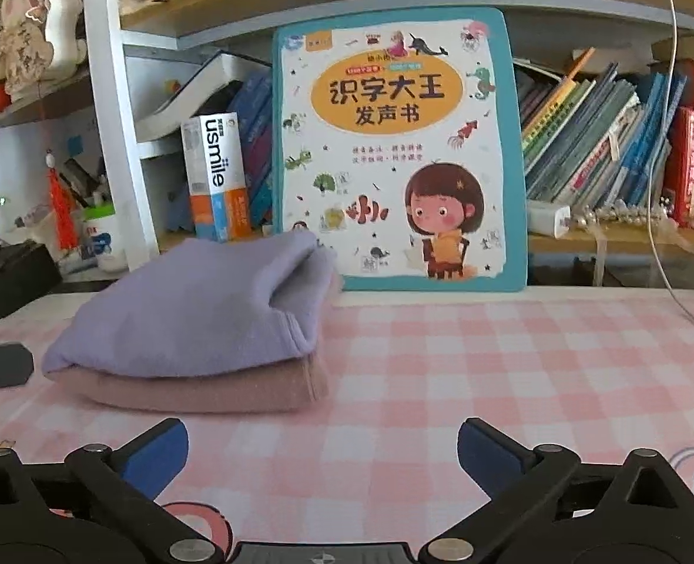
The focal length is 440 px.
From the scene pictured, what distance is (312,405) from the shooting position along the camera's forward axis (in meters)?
0.25

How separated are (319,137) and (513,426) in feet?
1.04

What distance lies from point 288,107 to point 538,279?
299 mm

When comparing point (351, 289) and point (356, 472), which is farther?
point (351, 289)

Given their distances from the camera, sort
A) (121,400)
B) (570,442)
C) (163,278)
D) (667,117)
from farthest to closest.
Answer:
(667,117) → (163,278) → (121,400) → (570,442)

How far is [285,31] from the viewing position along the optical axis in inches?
16.27

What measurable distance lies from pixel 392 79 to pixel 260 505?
377mm

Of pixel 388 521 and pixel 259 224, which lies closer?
pixel 388 521

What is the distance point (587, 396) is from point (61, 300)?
23.18 inches

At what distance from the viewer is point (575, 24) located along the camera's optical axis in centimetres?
45.3

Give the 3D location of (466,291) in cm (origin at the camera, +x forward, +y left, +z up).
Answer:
(38.6, -10.8, -0.8)

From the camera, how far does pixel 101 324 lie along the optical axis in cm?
25.5

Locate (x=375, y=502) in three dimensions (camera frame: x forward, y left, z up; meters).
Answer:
(0.173, -0.014, -0.095)

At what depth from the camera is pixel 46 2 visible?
36.2 centimetres

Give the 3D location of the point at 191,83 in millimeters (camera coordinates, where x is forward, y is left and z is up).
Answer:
(435, 170, 226)

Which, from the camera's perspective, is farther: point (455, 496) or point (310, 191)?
point (310, 191)

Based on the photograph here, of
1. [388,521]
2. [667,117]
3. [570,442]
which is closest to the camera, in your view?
[388,521]

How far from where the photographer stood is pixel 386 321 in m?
0.34

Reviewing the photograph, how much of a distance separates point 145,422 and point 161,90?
1.591 feet

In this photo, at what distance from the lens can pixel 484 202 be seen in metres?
0.38

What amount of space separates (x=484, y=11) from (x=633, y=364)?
35.0 centimetres

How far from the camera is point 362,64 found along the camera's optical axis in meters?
0.40

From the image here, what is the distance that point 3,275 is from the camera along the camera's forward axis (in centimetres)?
46.9
